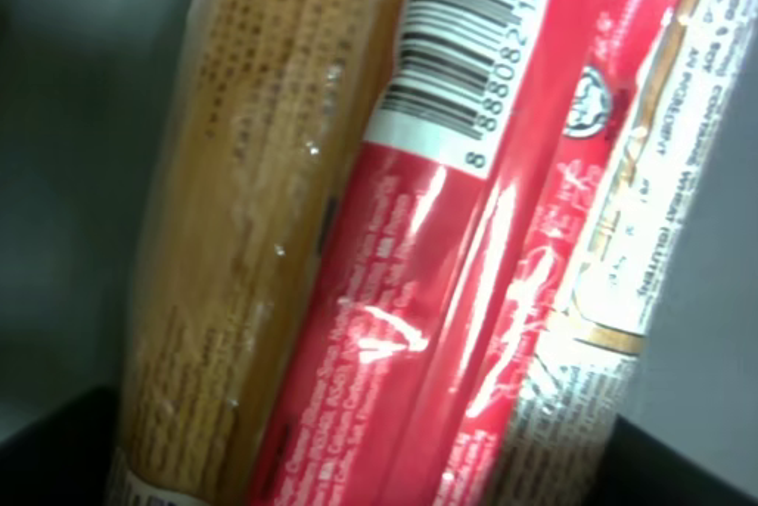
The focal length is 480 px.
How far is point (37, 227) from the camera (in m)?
0.090
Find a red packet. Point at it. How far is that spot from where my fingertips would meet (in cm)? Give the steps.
Where the fingertips would meet: at (318, 411), depth ≈ 9.5 cm
Red packet: at (496, 28), depth ≈ 5.5 cm
Forward = object depth - fingertip depth = 5.5 - 9.5 = -4.0 cm
Right of the fingertips ≈ 2.1 cm
Down from the fingertips ≈ -5.8 cm
Straight-line distance = sqrt(forward^2 + right^2 + down^2) = sqrt((-4.0)^2 + 2.1^2 + (-5.8)^2) = 7.4 cm
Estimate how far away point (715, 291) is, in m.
0.098
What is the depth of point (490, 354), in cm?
5.7
